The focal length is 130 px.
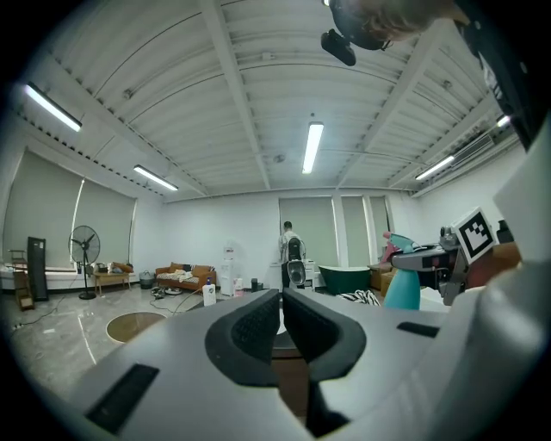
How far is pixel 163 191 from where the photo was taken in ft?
10.969

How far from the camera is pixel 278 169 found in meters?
2.828

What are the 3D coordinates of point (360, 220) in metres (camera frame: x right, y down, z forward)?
(2.379, -0.034, 3.312)

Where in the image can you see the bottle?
[403, 291]

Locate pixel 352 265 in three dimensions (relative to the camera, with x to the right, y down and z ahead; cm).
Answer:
(204.8, 119.9, 310.5)

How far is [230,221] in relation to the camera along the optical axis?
346.6 cm

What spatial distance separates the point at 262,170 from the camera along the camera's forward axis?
250.1 centimetres

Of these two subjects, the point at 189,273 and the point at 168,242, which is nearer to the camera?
the point at 189,273

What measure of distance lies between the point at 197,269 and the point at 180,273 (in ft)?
1.662

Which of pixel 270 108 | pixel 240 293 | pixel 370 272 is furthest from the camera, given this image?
pixel 370 272

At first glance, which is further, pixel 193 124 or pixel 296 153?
pixel 296 153

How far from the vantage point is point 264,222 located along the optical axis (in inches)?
134.75

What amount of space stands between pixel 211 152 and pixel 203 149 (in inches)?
5.89

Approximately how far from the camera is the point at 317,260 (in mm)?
3245

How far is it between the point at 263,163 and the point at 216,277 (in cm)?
313.7

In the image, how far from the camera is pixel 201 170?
102.27 inches

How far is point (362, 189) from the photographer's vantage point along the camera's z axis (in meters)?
3.405

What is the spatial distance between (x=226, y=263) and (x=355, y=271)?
2.885 meters
